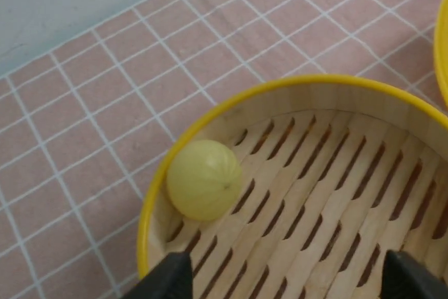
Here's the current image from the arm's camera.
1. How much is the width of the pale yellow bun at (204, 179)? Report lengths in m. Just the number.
0.054
